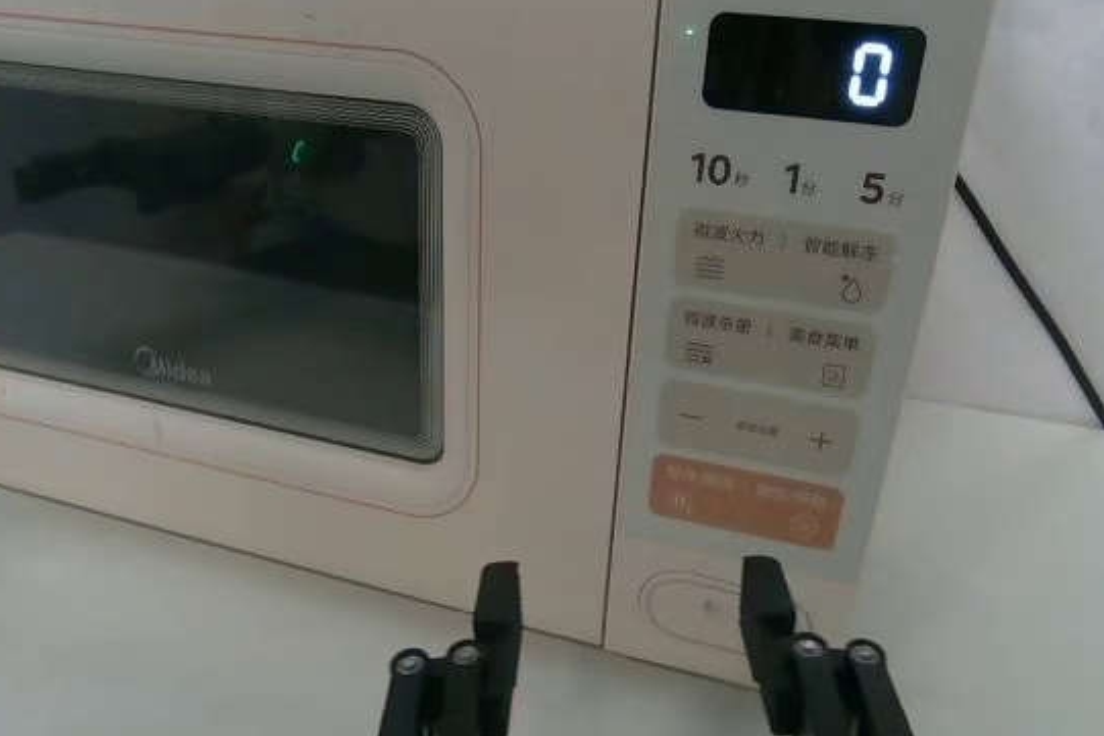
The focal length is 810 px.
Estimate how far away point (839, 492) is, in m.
0.24
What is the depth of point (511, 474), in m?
0.27
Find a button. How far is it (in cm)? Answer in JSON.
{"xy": [721, 600], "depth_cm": 26.7}
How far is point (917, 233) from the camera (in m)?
0.21
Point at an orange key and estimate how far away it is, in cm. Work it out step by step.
Position in the image: (751, 508)
Edges: (652, 482), (840, 521)
Apparent span = √((840 - 652)² + (521 - 482)²) = 192 px
Physical span ≈ 5.9 cm
Distance = focal length × physical span / apparent span = 810 × 5.9 / 192 = 24.9 cm
